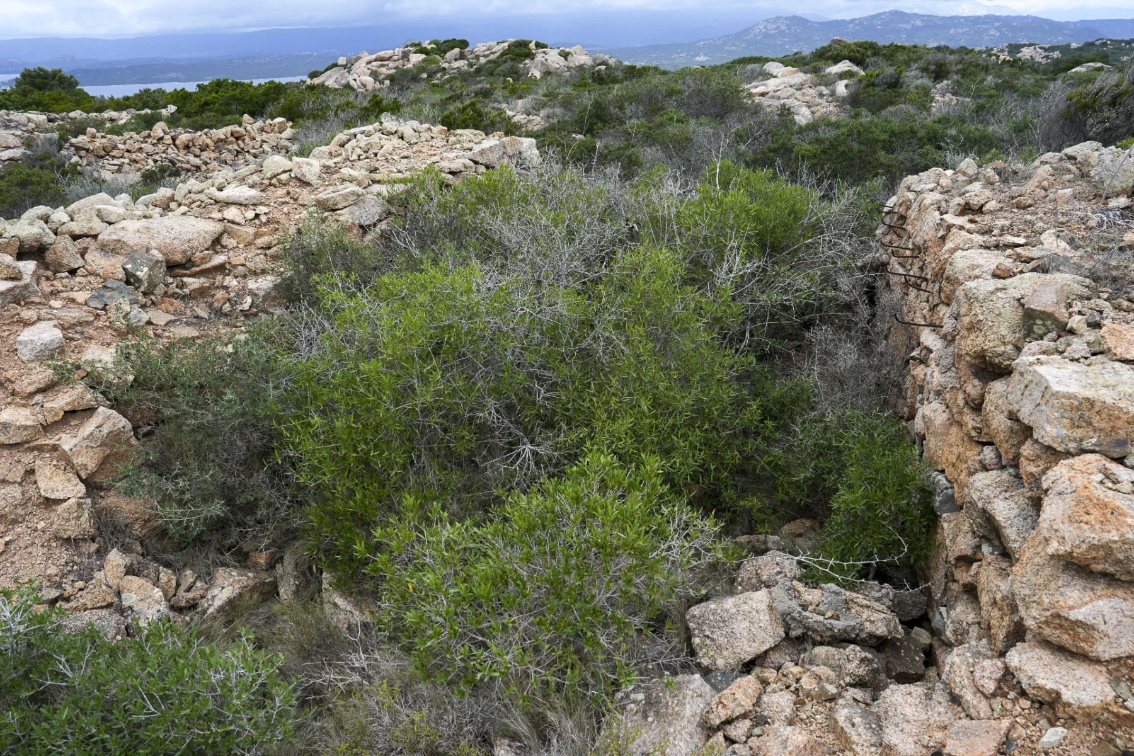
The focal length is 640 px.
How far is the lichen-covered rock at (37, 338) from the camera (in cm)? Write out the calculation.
Edges: (16, 340), (64, 340)
Physical span ~ 32.5 cm
Span in the image = 64 - 16 = 48 px
Depth = focal length * physical span / span in the image = 640 * 32.5 / 48 = 433.3 cm
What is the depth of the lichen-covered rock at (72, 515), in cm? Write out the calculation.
Edges: (53, 523), (96, 523)
Physical span ~ 26.3 cm
Span in the image = 96 - 53 = 43 px
Depth = focal length * physical span / span in the image = 640 * 26.3 / 43 = 391.4 cm
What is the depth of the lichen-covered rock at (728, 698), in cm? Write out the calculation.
Edges: (705, 726), (759, 682)
Physical span ~ 29.3 cm
Span in the image = sqrt((759 - 705)**2 + (726 - 682)**2) = 70 px
Depth = focal length * physical span / span in the image = 640 * 29.3 / 70 = 267.9 cm
